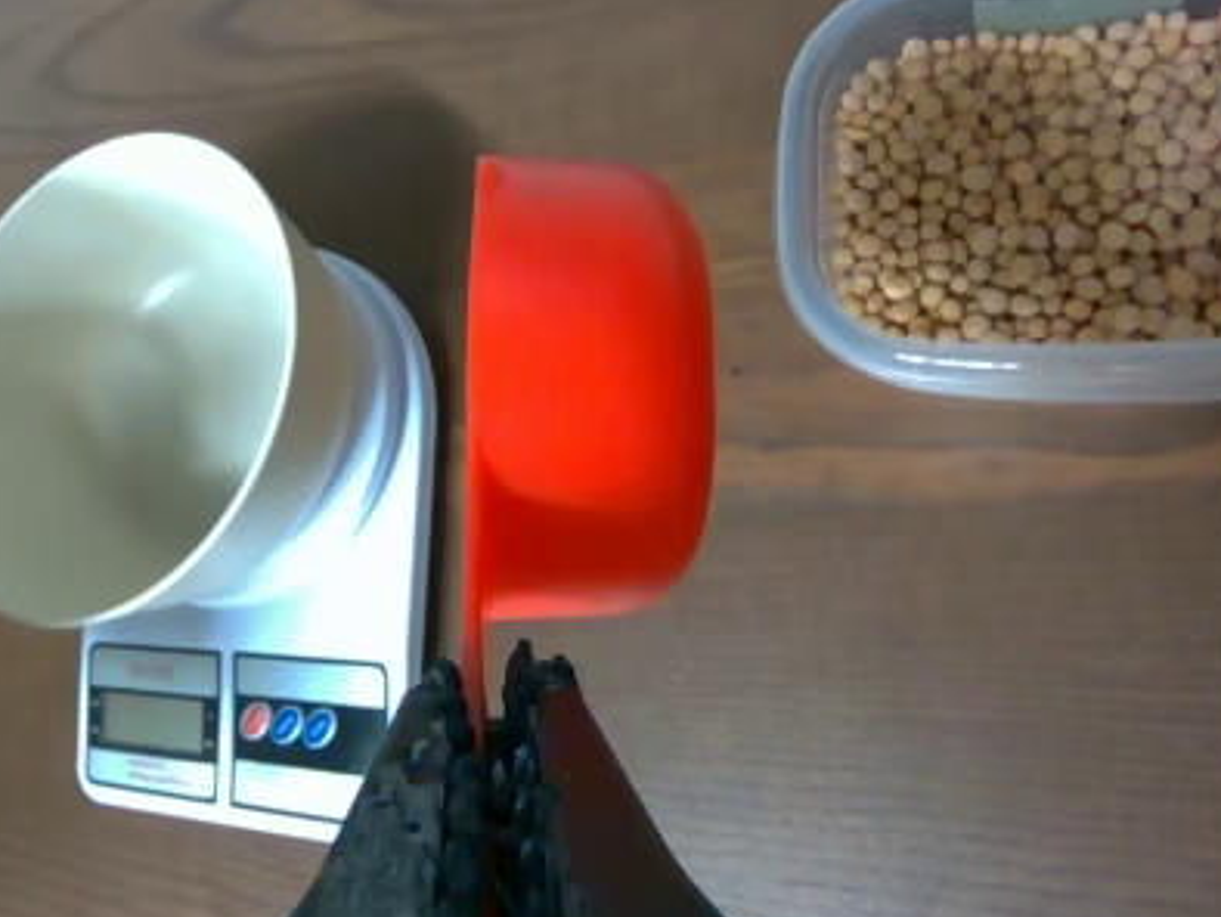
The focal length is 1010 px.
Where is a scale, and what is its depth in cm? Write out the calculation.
Pixel: (240, 692)
Endpoints: (168, 814), (416, 328)
Span in the image = √((416 − 168)² + (814 − 328)²) = 546 px
True span ≈ 20.7 cm
Distance = focal length × true span / span in the image = 1010 × 20.7 / 546 = 38.3 cm
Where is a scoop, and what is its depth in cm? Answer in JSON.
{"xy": [590, 289], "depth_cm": 9.6}
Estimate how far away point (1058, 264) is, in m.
0.253
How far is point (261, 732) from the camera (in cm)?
36.6
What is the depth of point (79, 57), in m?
0.543
